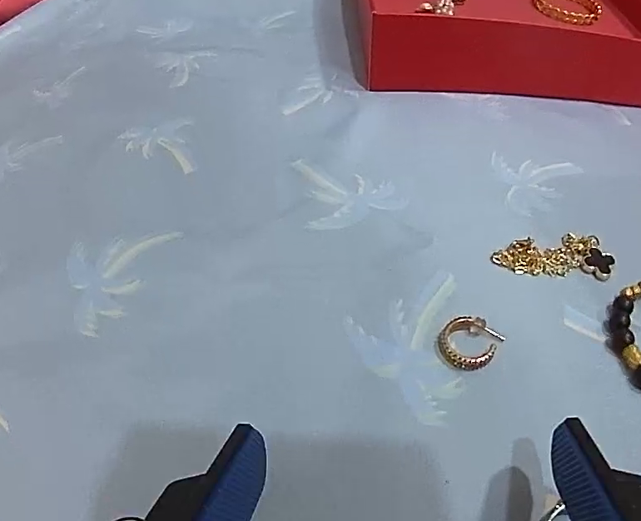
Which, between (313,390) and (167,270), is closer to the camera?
(313,390)

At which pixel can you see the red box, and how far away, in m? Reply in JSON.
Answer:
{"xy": [537, 64], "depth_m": 0.252}

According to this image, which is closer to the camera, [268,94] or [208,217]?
[208,217]

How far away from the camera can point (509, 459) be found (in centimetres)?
12.4

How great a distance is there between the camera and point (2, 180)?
0.733 ft

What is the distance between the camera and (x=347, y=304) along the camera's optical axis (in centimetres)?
16.4

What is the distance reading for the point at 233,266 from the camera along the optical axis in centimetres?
17.7

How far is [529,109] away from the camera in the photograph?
0.26m

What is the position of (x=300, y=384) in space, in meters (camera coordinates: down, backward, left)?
(0.035, -0.144, 0.006)

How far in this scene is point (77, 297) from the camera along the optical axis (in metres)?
0.17

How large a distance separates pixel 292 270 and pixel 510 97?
0.583ft

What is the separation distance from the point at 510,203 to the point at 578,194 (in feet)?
0.12

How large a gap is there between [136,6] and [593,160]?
0.38 meters

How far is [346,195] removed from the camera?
0.20 meters

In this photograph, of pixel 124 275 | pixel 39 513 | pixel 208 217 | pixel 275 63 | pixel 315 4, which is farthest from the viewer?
pixel 315 4

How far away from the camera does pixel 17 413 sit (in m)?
0.14

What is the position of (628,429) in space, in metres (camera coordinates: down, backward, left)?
(0.051, -0.127, -0.091)

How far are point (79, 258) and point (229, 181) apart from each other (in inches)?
2.75

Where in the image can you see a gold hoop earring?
[467, 341]

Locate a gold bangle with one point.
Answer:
(568, 3)
